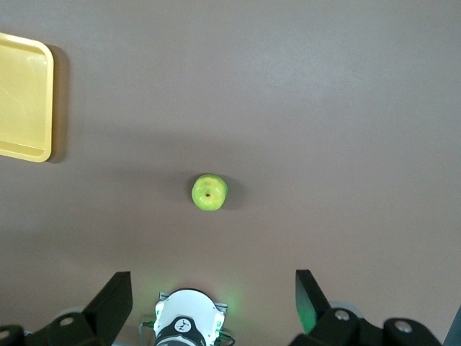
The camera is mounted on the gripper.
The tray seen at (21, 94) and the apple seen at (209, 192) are 48.5 centimetres apart.
